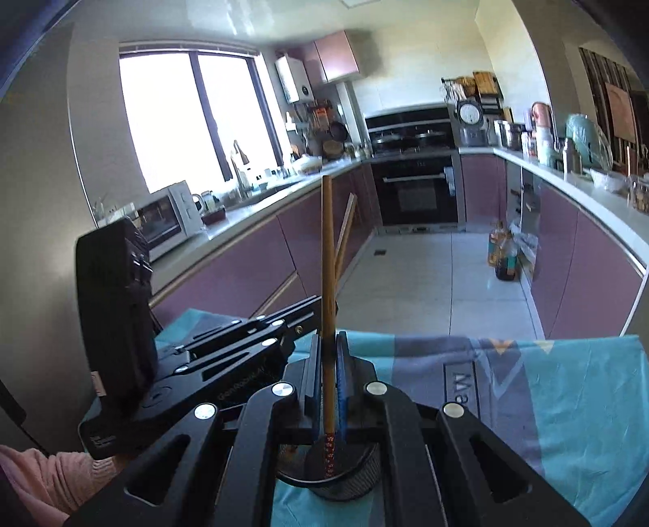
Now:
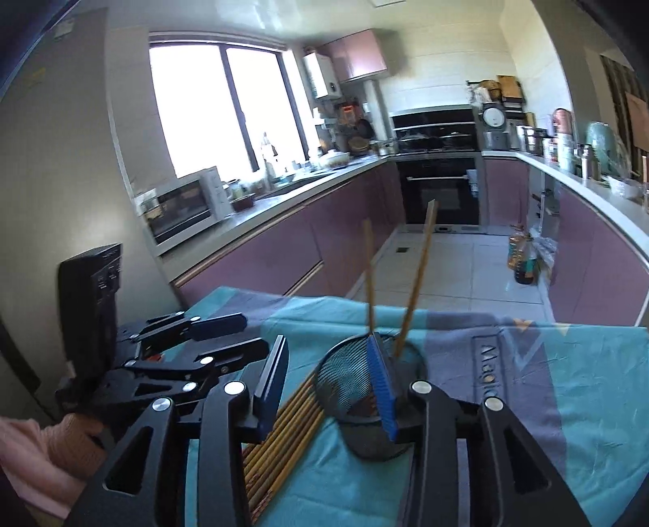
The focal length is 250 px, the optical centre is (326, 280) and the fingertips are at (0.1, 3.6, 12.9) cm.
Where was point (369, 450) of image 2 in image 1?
[333, 491]
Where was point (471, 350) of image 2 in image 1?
[443, 379]
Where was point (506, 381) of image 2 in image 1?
[481, 412]
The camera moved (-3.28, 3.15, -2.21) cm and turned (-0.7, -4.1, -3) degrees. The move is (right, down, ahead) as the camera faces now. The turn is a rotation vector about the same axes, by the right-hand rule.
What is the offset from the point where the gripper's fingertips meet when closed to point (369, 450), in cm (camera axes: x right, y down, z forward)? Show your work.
Match in image 1: (333, 491)
Lens distortion: too large to triangulate
Depth ≈ 17.9 cm
Right of the camera ≈ 3.8 cm
Down from the camera ≈ 14.8 cm
Offset = (right, down, depth) - fingertips = (3.8, 14.8, 17.9) - (0.1, 3.6, 12.9) = (3.7, 11.2, 5.0) cm
If I closed now, would that point be between the fingertips? no
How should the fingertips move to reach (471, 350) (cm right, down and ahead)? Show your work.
Match in image 1: (443, 379)
Lens distortion: too large to triangulate
Depth ≈ 25.8 cm
Right of the camera ≈ 17.7 cm
Down from the camera ≈ 8.5 cm
Offset = (right, down, depth) - fingertips = (17.7, 8.5, 25.8) - (0.1, 3.6, 12.9) = (17.6, 4.9, 12.9) cm
If I closed now, would that point be between the fingertips? no
